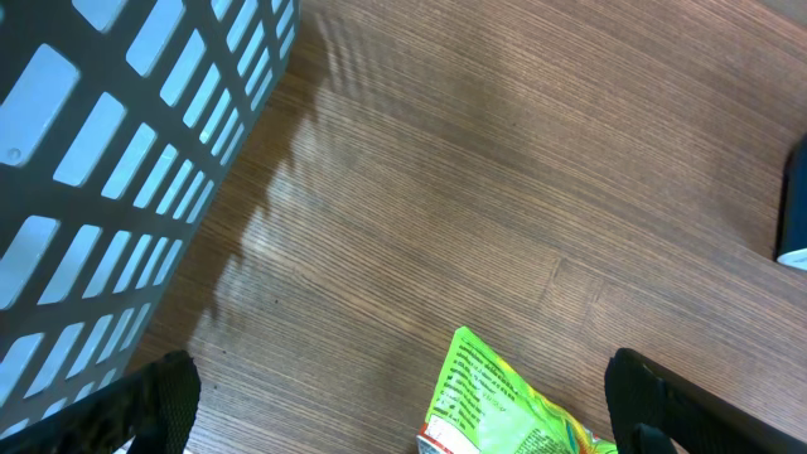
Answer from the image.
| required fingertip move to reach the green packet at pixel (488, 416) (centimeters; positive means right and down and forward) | 5.2, 14.2, 10.3 |
